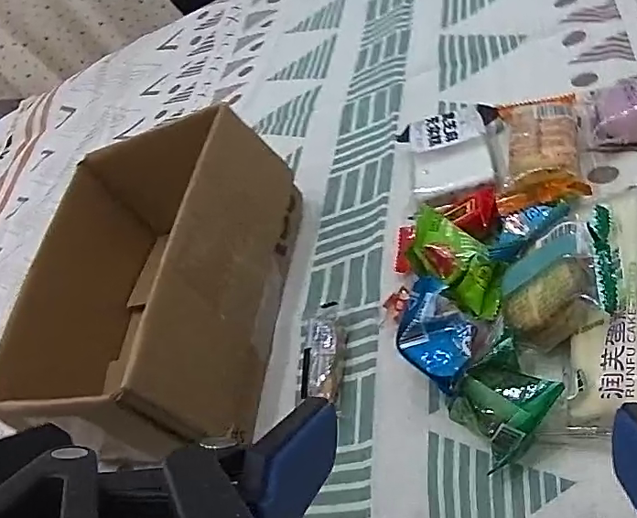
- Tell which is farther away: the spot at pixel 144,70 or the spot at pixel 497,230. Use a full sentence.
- Comparing how far the spot at pixel 144,70 and the spot at pixel 497,230 are from the camera, the farther is the spot at pixel 144,70.
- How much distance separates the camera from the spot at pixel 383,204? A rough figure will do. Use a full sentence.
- From the look of it, the spot at pixel 383,204 is 42 cm from the camera.
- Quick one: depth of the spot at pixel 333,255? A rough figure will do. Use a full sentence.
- The distance from the camera to the spot at pixel 333,255 is 42 cm.
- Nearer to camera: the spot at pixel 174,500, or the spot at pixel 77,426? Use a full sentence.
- Of the two, the spot at pixel 174,500 and the spot at pixel 77,426, the one nearest the camera is the spot at pixel 174,500.
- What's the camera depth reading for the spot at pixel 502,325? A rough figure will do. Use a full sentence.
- Looking through the camera, the spot at pixel 502,325 is about 32 cm away.
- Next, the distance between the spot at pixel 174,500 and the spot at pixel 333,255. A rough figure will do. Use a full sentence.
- The segment joining the spot at pixel 174,500 and the spot at pixel 333,255 has a length of 34 cm.
